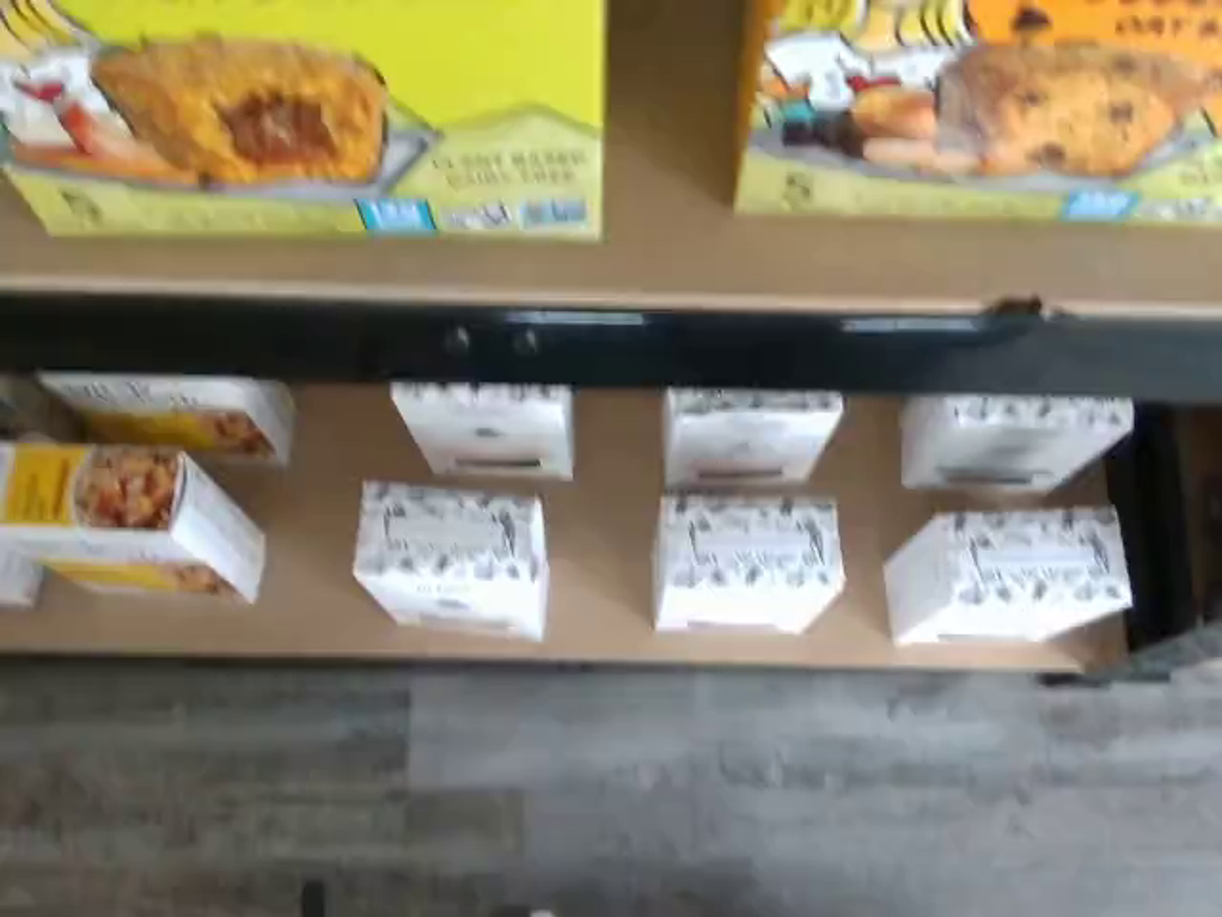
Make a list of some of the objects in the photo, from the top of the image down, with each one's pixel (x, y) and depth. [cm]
yellow food box: [1020, 109], 28.0 cm
yellow food box: [119, 117], 27.5 cm
white and yellow box: [27, 411], 86.7 cm
white and yellow box: [210, 415], 89.0 cm
white box: [497, 428], 87.7 cm
white box: [711, 436], 86.9 cm
white box: [972, 442], 86.6 cm
white and yellow box: [111, 518], 76.2 cm
white box: [430, 556], 77.7 cm
white box: [774, 564], 78.2 cm
white box: [1026, 575], 78.2 cm
white box: [21, 579], 91.6 cm

